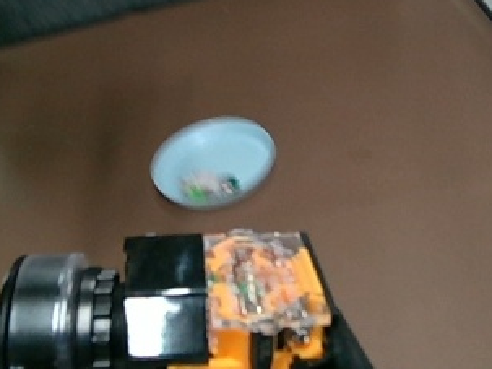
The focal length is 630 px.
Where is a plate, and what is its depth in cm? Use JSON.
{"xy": [218, 160], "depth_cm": 93.4}
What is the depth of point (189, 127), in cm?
105.1
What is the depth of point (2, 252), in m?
0.907
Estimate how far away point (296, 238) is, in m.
0.151
